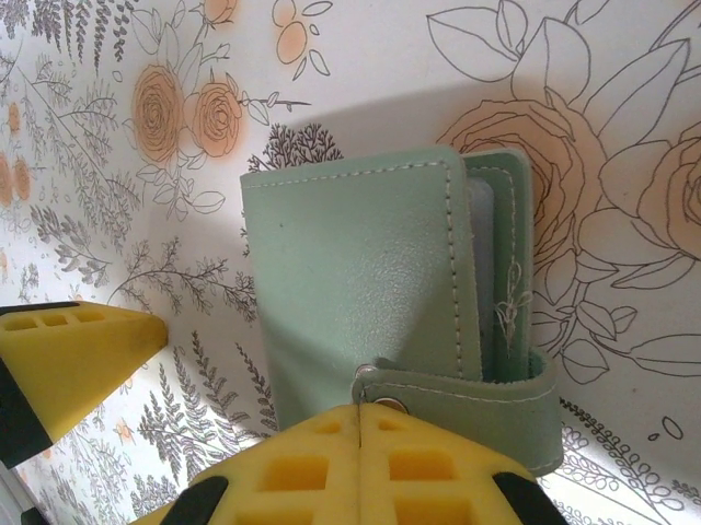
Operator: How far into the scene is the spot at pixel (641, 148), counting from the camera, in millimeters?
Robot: 80 mm
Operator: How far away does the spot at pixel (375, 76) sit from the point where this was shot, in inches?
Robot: 4.4 in
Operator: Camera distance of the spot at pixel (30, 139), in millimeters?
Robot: 265 mm
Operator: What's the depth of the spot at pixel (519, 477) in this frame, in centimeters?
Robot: 6.2 cm
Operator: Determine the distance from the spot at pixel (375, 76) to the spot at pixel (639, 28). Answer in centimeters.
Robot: 5.9 cm
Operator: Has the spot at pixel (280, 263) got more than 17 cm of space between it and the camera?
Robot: No
